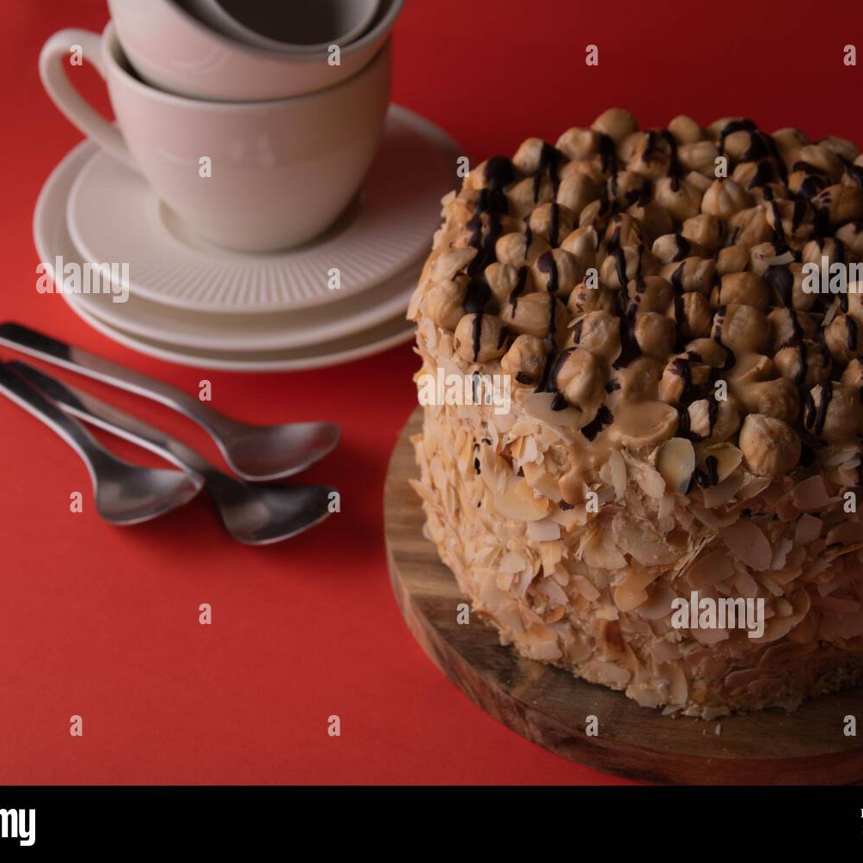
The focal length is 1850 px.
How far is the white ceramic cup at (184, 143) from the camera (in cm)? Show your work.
Edges: (42, 86), (387, 115)
Real span ≈ 11.6 cm
Span in pixels = √((387 − 42)² + (115 − 86)²) = 346 px
Distance = focal length × real span / span in pixels = 1850 × 11.6 / 346 = 62.0 cm
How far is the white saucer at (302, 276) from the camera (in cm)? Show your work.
Edges: (68, 231), (456, 184)
Real span ≈ 13.6 cm
Span in pixels = √((456 − 68)² + (231 − 184)²) = 391 px
Distance = focal length × real span / span in pixels = 1850 × 13.6 / 391 = 64.3 cm
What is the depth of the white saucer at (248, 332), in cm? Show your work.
Edges: (33, 210), (407, 340)
Real span ≈ 13.2 cm
Span in pixels = √((407 − 33)² + (340 − 210)²) = 396 px
Distance = focal length × real span / span in pixels = 1850 × 13.2 / 396 = 61.7 cm
